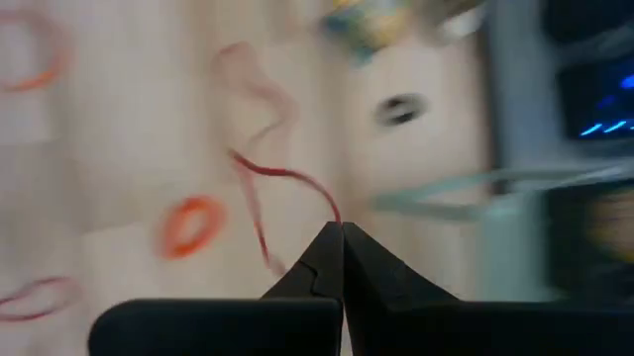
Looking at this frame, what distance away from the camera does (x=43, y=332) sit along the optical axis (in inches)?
9.96

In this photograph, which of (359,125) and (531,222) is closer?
(531,222)

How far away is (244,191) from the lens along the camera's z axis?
12.81 inches

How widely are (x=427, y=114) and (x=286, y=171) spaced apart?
0.727ft

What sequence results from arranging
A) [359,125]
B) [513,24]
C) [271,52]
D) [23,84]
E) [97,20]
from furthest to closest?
[513,24] → [359,125] → [271,52] → [97,20] → [23,84]

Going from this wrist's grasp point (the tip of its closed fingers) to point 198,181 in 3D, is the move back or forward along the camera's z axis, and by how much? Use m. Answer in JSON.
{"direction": "forward", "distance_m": 0.197}

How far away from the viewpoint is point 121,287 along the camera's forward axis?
27.7 cm

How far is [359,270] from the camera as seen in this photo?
7.4cm

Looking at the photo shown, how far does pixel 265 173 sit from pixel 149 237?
0.409 ft

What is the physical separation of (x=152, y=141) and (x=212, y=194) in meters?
0.072

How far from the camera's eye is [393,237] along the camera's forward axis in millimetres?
410

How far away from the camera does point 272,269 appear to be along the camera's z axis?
33.8 centimetres

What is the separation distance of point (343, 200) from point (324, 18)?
0.696 ft

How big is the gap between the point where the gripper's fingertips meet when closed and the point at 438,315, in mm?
70

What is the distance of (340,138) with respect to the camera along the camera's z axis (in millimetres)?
376

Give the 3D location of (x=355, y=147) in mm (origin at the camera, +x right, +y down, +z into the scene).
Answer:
(49, -38, 385)

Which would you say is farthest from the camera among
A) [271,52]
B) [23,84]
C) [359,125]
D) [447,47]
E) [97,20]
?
[447,47]

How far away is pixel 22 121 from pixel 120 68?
8.3cm

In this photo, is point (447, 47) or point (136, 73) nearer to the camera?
point (136, 73)

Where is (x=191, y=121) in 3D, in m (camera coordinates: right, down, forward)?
(-0.116, -0.056, 0.304)

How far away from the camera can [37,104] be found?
25.2cm

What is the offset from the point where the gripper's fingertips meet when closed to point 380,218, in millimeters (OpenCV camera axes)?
(73, 30, 292)

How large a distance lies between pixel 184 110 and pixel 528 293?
35.9 cm

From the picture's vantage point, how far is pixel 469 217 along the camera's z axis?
0.258 m

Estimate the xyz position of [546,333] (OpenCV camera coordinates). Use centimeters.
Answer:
(2.5, 1.7, 3.4)

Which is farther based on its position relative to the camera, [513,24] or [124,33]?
[513,24]

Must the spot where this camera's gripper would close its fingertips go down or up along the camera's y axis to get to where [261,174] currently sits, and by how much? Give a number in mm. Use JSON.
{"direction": "up", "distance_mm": 24}
